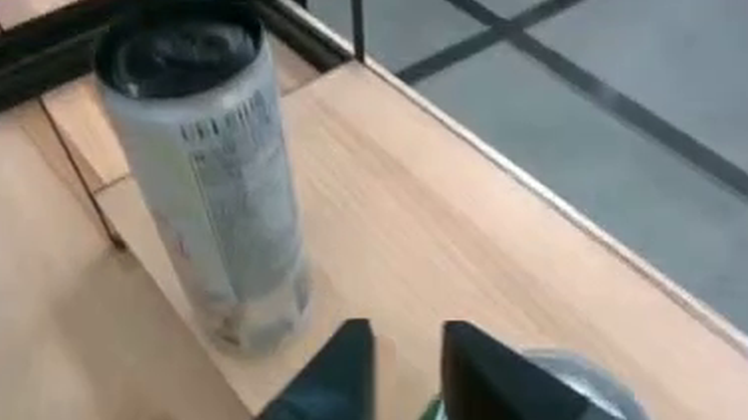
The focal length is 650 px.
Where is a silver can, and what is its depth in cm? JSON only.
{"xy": [186, 70], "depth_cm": 19.2}
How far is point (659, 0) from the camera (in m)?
1.947
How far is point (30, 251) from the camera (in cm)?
41.0
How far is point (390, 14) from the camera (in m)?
1.947
